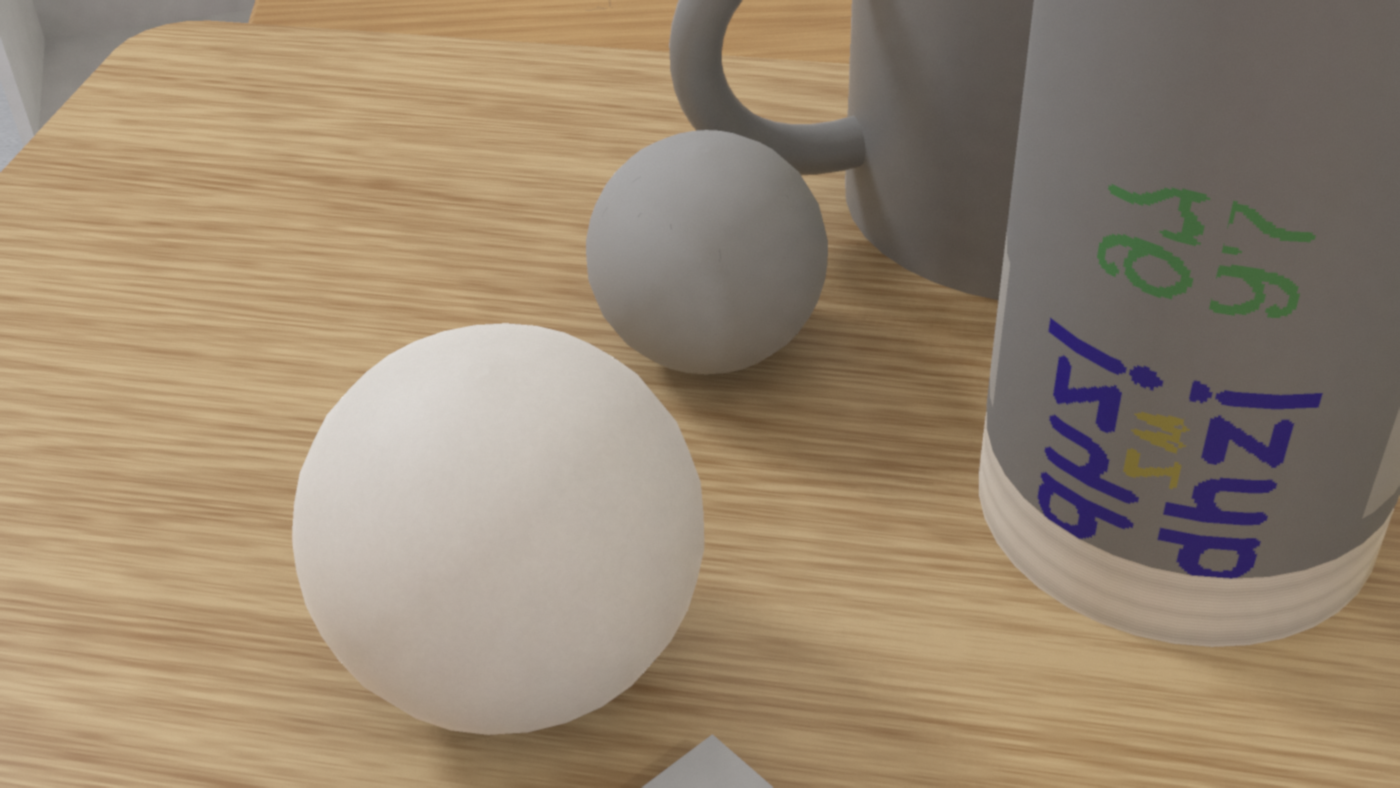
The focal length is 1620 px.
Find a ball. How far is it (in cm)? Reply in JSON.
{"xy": [706, 252], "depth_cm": 26.6}
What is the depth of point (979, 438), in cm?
28.0
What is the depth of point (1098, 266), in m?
0.212
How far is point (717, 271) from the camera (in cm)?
26.6
